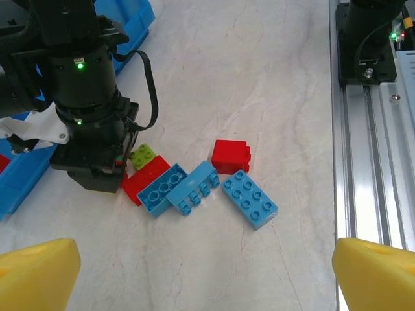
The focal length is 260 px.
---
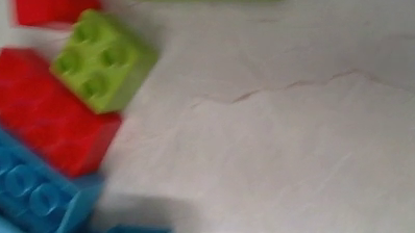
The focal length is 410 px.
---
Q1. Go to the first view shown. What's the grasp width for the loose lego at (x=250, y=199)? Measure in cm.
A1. 3.2 centimeters

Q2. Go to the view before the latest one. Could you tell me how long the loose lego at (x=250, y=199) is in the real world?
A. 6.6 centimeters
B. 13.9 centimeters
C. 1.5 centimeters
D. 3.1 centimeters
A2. A

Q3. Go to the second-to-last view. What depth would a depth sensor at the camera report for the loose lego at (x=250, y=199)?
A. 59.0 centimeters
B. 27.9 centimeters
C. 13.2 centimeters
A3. B

